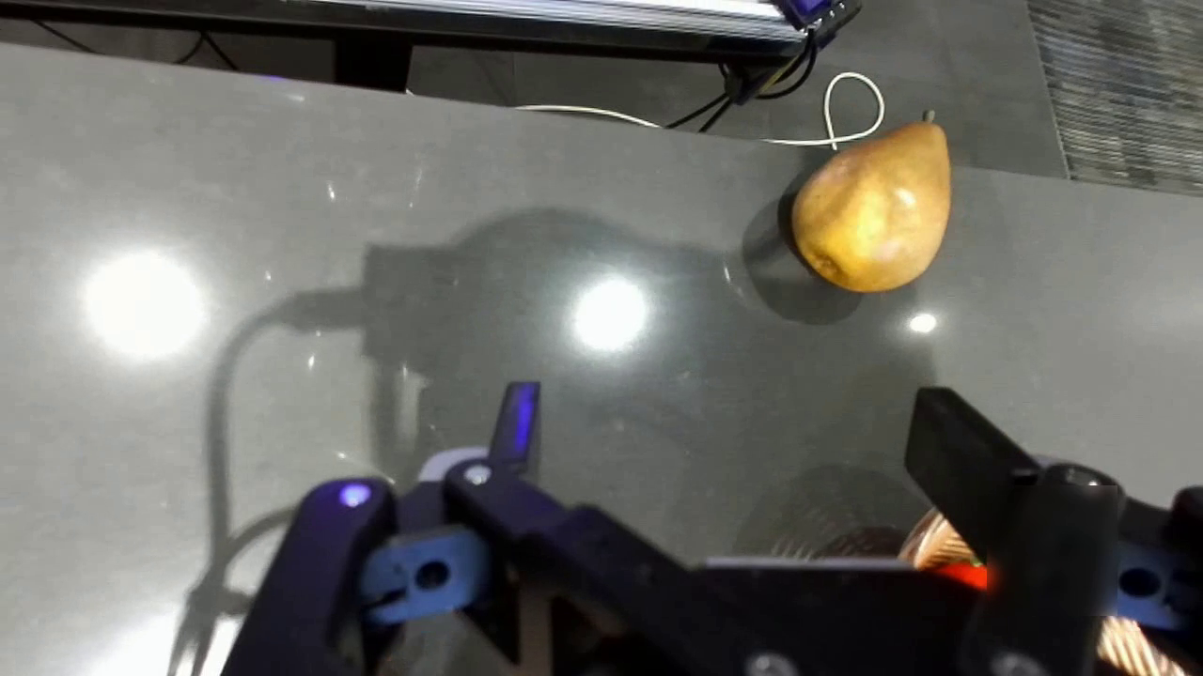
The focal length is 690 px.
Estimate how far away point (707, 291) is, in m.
0.325
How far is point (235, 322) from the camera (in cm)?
25.3
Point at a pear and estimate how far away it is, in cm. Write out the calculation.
Pixel: (875, 200)
Endpoints: (852, 146), (909, 281)
Apparent span = sqrt((909 - 852)**2 + (281 - 146)**2) = 147 px
Physical span ~ 6.8 cm
Distance from the camera = focal length * physical span / apparent span = 690 * 6.8 / 147 = 31.9 cm
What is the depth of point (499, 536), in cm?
9.8
